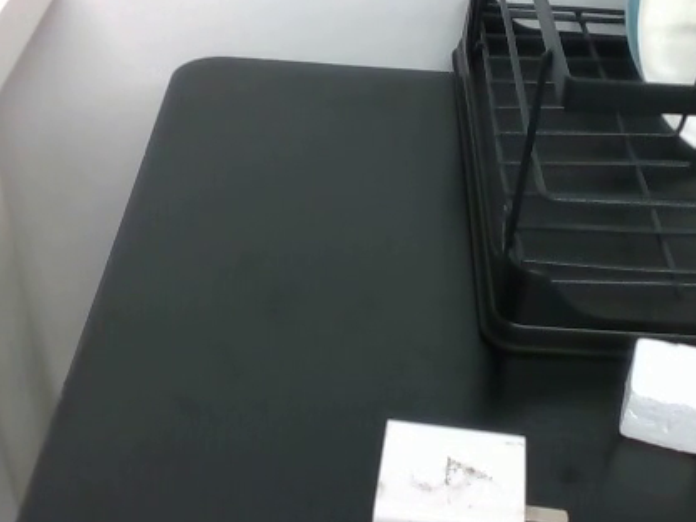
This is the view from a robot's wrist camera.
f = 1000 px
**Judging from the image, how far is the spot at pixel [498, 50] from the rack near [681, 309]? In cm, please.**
27.4

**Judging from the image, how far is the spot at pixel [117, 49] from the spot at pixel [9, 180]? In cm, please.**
15.1

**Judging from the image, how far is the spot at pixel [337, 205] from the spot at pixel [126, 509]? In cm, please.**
22.8

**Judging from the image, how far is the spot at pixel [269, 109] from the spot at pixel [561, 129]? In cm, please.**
18.2

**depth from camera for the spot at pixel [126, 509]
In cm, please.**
38.3

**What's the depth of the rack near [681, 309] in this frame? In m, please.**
0.463

